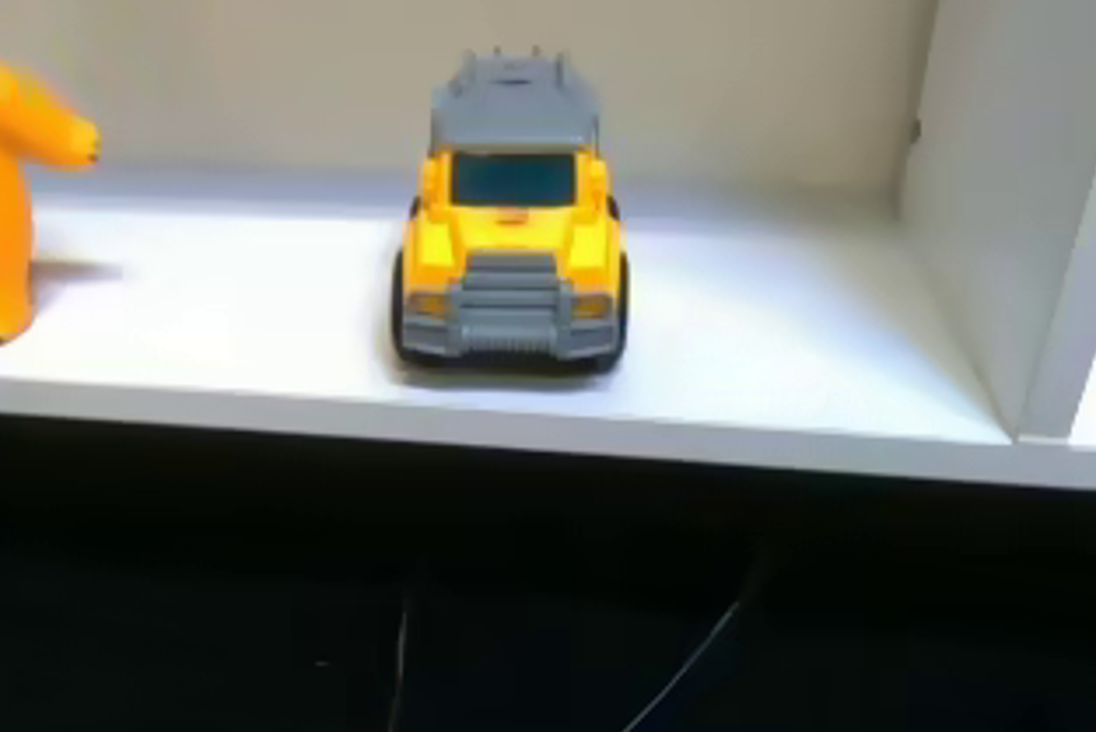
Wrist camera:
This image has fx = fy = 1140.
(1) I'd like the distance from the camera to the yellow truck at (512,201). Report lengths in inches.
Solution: 11.3 in
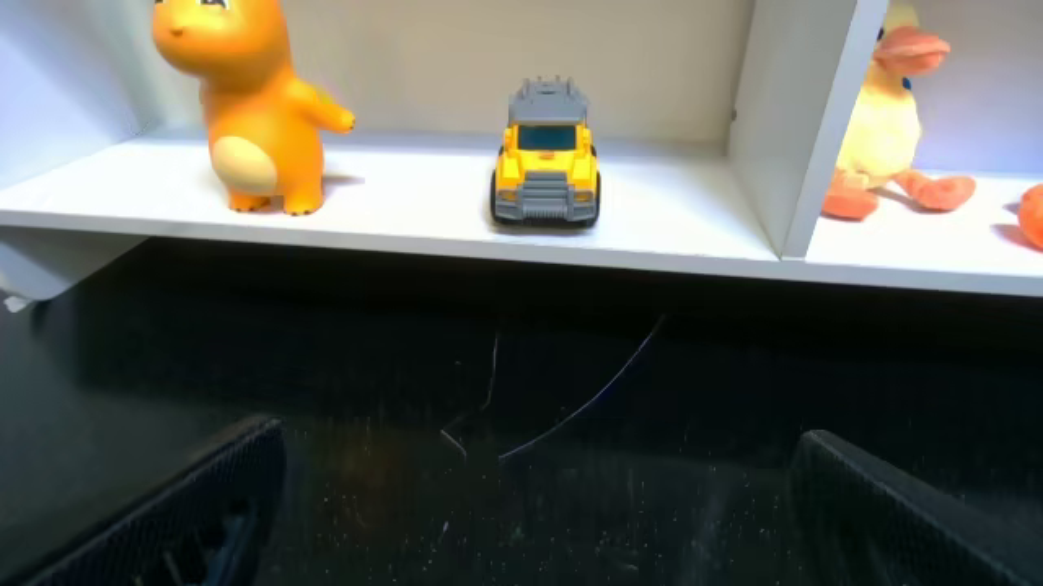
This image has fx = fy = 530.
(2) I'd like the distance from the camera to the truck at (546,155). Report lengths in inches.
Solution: 11.2 in
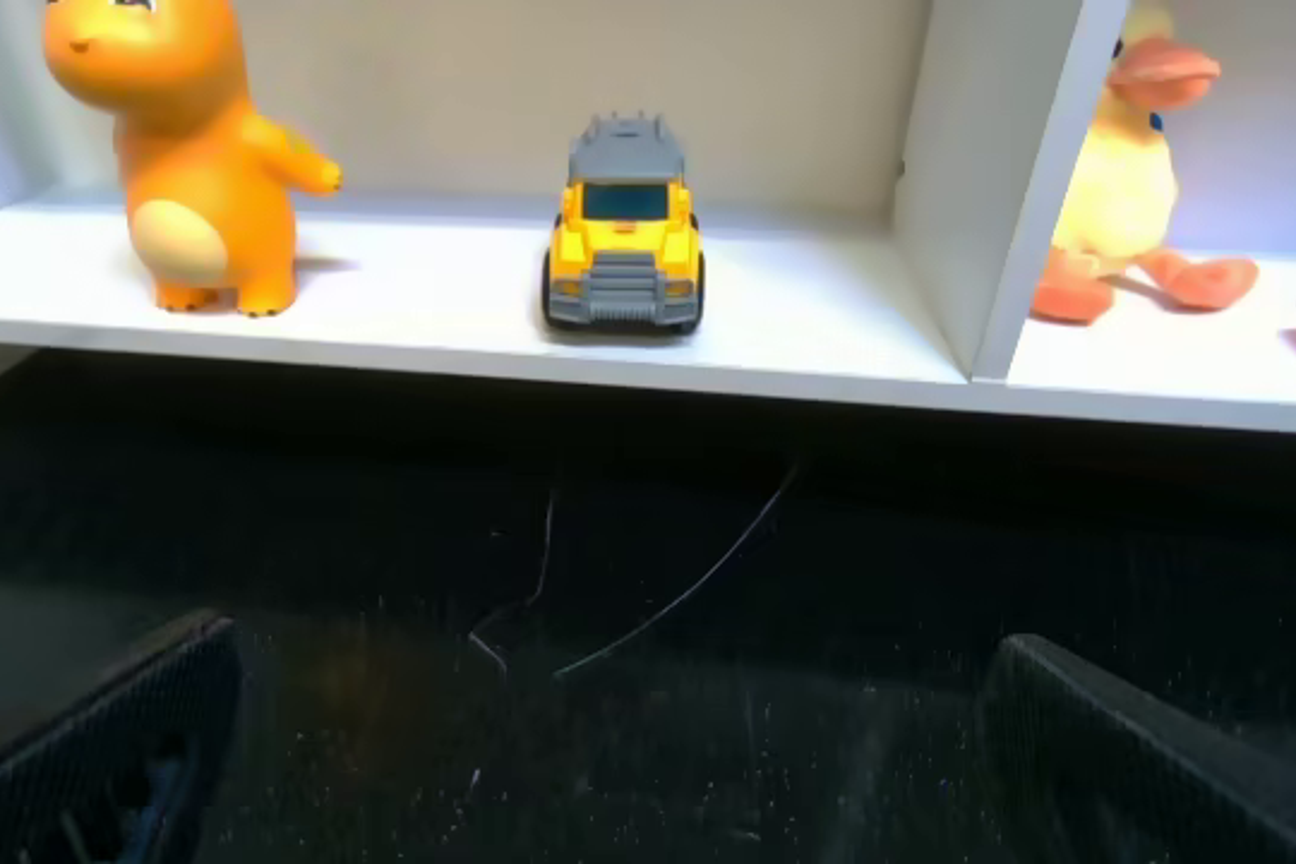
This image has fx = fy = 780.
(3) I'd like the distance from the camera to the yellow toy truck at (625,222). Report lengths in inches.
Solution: 11.3 in
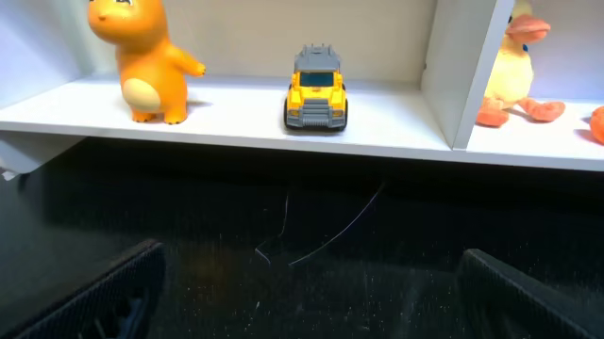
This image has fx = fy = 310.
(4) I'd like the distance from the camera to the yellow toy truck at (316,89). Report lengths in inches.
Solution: 11.2 in
